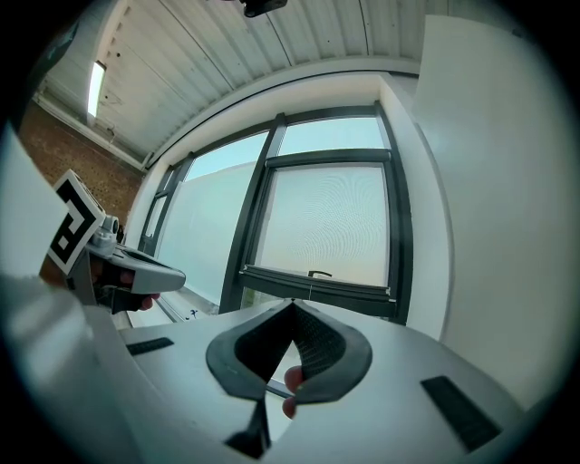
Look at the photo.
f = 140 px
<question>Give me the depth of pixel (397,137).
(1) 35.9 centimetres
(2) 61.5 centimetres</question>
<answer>(2) 61.5 centimetres</answer>
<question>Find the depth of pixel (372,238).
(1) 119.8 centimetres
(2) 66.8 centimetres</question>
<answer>(2) 66.8 centimetres</answer>
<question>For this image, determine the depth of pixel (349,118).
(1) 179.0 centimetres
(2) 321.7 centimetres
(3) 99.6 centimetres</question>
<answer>(3) 99.6 centimetres</answer>
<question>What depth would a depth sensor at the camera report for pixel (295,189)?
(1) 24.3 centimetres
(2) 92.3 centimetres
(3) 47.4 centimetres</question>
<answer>(2) 92.3 centimetres</answer>
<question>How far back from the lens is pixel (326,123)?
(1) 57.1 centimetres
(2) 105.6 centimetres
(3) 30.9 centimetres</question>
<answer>(2) 105.6 centimetres</answer>
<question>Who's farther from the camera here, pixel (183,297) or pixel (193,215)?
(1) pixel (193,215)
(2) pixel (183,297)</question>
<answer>(1) pixel (193,215)</answer>
